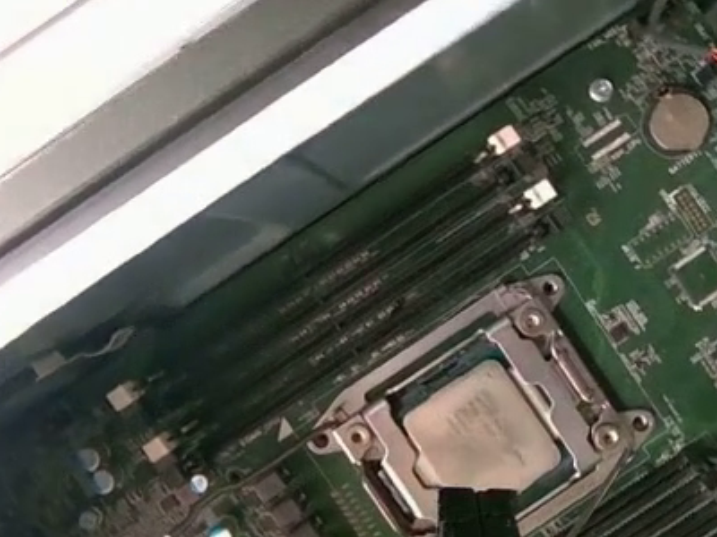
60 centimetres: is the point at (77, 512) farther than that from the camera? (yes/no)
no
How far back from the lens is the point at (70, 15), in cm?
27.7 centimetres
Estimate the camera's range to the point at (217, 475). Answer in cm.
25.2 centimetres
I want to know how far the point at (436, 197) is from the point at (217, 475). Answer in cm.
12.1 centimetres
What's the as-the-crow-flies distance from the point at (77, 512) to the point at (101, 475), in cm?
2.1 centimetres
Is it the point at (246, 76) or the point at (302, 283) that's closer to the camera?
the point at (246, 76)
